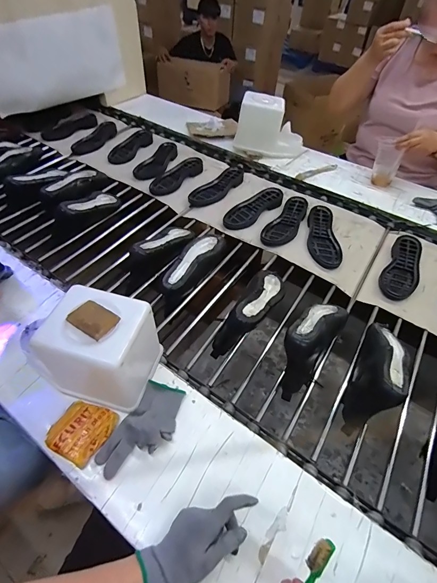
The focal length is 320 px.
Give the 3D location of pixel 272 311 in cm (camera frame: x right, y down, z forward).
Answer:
(16.0, 6.0, 93.6)

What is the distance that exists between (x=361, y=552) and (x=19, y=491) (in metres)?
0.584

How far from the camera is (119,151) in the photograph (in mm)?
1246

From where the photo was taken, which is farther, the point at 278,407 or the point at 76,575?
the point at 278,407

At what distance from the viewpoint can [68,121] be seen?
1.406m

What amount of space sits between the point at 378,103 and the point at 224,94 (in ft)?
4.952

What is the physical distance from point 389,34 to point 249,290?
0.864 m

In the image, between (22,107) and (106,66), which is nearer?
(22,107)

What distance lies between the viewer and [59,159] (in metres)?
1.238

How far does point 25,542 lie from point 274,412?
3.258ft

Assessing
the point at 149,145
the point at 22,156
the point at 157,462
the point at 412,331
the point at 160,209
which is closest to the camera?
the point at 157,462

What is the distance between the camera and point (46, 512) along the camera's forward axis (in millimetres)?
1090

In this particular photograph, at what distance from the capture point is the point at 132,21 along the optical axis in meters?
1.353

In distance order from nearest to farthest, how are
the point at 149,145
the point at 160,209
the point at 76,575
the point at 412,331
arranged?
1. the point at 76,575
2. the point at 412,331
3. the point at 160,209
4. the point at 149,145

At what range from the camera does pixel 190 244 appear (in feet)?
2.706

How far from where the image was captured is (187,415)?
0.567 meters

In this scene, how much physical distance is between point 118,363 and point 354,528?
0.423 metres

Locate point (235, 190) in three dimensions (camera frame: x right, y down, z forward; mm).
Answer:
(58, -352, 1108)

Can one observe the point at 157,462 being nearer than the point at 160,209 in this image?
Yes

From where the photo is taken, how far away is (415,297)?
826 mm

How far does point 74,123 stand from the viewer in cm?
139.8

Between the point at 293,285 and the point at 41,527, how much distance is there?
1.165 m

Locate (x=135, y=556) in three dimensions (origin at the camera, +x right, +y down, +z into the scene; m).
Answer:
(-0.108, 0.344, 0.415)
